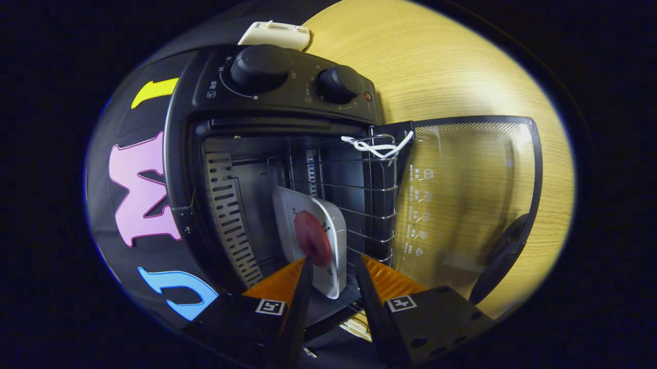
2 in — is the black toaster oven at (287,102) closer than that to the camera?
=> No
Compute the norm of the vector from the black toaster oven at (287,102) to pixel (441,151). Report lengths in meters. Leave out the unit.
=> 0.141
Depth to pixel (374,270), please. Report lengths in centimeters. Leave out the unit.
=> 11.1
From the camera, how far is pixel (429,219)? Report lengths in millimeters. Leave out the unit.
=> 145
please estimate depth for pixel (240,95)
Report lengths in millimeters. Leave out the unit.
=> 69
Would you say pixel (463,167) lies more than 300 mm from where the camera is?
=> No
